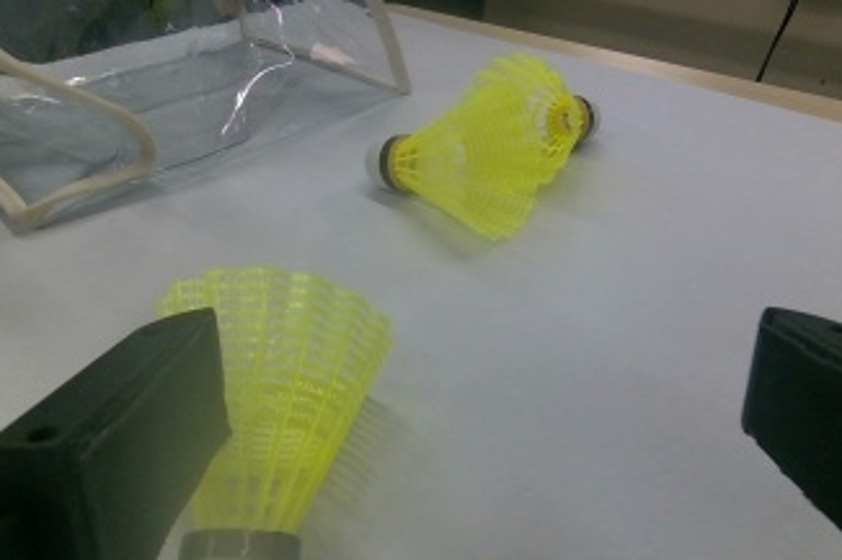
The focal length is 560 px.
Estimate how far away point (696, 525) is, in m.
0.15
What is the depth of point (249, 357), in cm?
13.3
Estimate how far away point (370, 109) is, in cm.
36.6
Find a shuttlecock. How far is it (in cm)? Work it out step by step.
Pixel: (476, 161)
Edges: (434, 204), (540, 61)
Span in pixels = sqrt((540 - 434)**2 + (204 - 61)**2) = 178 px
True span ~ 8.1 cm
Depth = focal length * true span / span in pixels = 560 * 8.1 / 178 = 25.5 cm
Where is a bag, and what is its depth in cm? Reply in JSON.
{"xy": [210, 65], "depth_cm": 44.1}
